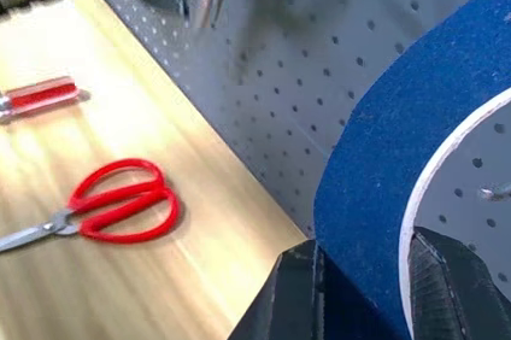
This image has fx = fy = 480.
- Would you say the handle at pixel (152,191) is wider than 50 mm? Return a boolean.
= True
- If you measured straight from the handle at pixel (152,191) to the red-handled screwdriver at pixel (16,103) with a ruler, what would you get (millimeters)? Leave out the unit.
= 180
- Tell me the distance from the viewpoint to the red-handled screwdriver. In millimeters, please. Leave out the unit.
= 468
